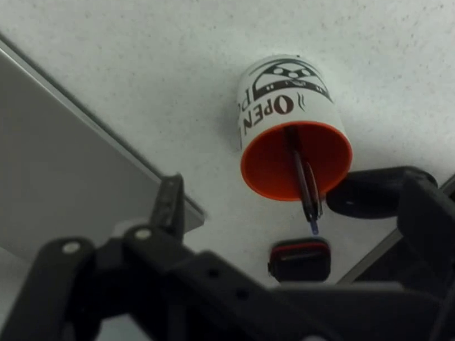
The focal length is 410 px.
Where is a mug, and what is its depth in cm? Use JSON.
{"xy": [287, 113], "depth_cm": 28.2}
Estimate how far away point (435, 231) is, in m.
0.135
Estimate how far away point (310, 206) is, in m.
0.317
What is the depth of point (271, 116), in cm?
28.7
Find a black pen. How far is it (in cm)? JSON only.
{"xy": [304, 185], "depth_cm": 32.2}
